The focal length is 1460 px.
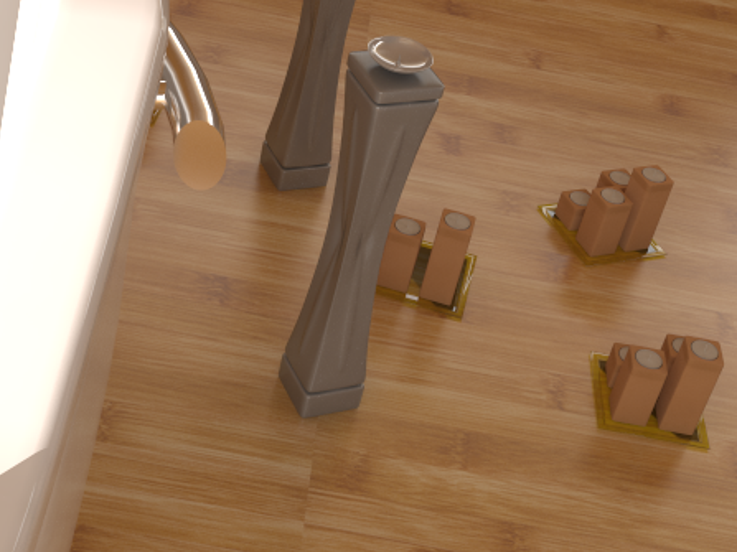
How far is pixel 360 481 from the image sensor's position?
167 cm

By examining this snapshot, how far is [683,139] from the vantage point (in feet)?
7.85

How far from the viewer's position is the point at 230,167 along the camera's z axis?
82.0 inches

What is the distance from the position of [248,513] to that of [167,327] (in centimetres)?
30

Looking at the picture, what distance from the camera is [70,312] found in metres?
0.87

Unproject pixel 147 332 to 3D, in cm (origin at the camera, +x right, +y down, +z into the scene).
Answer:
(-27, 7, 179)

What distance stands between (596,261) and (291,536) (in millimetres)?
701

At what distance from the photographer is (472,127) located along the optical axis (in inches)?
90.2

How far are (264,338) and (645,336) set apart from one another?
0.52 m

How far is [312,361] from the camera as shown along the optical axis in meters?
1.68

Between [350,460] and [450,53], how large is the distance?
983 mm

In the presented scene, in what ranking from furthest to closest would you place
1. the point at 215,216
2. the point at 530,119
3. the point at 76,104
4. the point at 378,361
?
the point at 530,119, the point at 215,216, the point at 378,361, the point at 76,104

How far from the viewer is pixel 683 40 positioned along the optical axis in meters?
2.67

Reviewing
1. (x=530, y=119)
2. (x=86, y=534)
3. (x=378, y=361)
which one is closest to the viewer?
(x=86, y=534)

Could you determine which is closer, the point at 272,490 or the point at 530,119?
the point at 272,490

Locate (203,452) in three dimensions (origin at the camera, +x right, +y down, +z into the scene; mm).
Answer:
(-185, 196, 1654)

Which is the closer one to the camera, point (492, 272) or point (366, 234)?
point (366, 234)

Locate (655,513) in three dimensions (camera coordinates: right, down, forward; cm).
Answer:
(33, 27, 172)

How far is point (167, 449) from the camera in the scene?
1648mm

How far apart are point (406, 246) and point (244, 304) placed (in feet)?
0.72

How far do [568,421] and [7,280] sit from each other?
3.49 feet

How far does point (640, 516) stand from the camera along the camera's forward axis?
171 centimetres

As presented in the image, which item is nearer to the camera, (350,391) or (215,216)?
(350,391)
